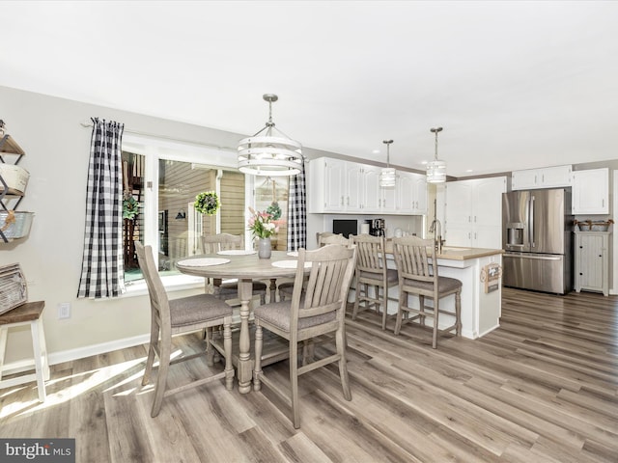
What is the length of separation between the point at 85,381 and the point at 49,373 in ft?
1.24

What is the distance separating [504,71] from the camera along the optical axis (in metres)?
2.25

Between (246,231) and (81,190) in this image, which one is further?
(246,231)

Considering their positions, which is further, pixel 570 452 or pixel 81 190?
pixel 81 190

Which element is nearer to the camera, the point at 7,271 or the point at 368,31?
the point at 368,31

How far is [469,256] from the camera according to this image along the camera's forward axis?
120 inches

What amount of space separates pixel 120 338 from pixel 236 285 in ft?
4.04

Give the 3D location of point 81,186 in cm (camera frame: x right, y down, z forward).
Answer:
(-208, -41, 281)

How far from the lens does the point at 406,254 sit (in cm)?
317

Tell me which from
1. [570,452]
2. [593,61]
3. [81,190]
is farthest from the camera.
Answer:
[81,190]

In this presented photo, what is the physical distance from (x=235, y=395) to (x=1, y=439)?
51.0 inches

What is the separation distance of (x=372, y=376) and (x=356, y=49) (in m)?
2.37

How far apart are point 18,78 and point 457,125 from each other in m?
4.07

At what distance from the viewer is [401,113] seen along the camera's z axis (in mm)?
3107

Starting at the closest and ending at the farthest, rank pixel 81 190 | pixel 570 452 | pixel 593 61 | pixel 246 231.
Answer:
pixel 570 452, pixel 593 61, pixel 81 190, pixel 246 231

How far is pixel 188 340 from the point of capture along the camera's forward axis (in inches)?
126

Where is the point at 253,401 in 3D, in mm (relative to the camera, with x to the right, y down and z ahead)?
(-379, 1165, 2096)

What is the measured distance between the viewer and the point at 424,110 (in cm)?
303

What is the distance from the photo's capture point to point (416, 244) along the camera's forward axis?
3018 millimetres

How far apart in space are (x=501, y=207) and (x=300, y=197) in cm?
424

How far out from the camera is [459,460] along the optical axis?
1578 millimetres

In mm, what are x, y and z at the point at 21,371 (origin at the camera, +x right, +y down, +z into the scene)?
(-2391, 1170, 2553)

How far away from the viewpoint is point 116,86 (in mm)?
2516
